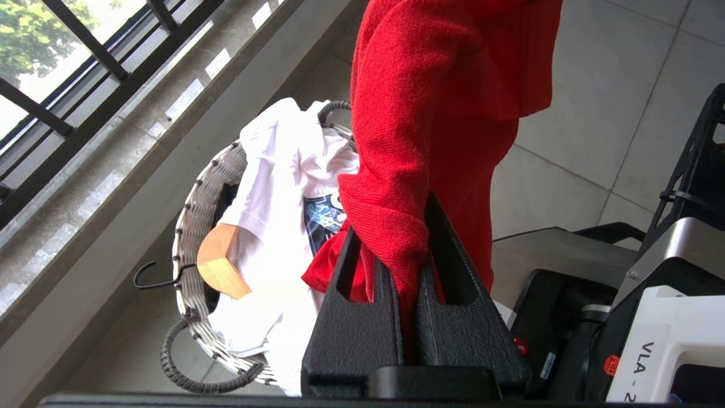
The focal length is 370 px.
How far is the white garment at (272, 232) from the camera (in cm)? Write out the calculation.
Real span ≈ 36.9 cm
Endpoints: (239, 355), (305, 110)
Apparent span = sqrt((305 - 239)^2 + (355 - 110)^2) = 254 px
Depth = focal length * real span / apparent span = 370 * 36.9 / 254 = 53.8 cm
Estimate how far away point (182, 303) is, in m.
0.515
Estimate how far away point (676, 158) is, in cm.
95.9
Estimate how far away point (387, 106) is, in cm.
9.2
